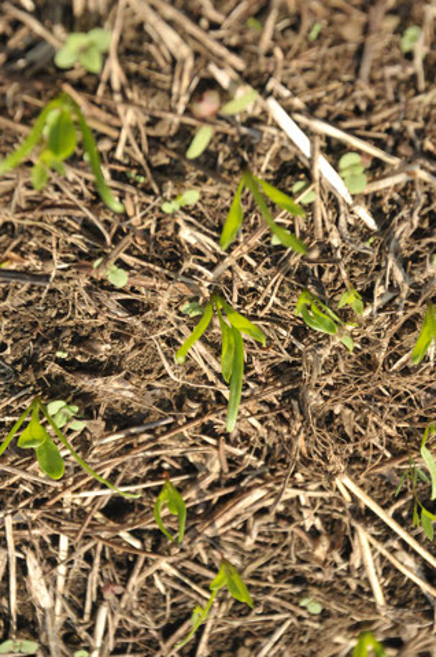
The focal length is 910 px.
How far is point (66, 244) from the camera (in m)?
0.341
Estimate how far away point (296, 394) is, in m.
0.377
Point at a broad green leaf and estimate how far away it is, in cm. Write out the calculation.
Location: (236, 380)
Endpoints: (229, 432), (237, 329)
Apparent span = sqrt((237 - 229)^2 + (432 - 329)^2) = 103 px
Physical span: about 3.9 cm
Depth = focal length * physical span / apparent span = 910 * 3.9 / 103 = 34.5 cm
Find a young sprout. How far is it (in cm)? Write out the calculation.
Location: (228, 349)
Endpoints: (217, 295), (233, 428)
Apparent span = sqrt((233 - 217)^2 + (428 - 295)^2) = 134 px
Physical span: about 5.0 cm
Depth = focal length * physical span / apparent span = 910 * 5.0 / 134 = 34.0 cm
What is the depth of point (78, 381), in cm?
36.8
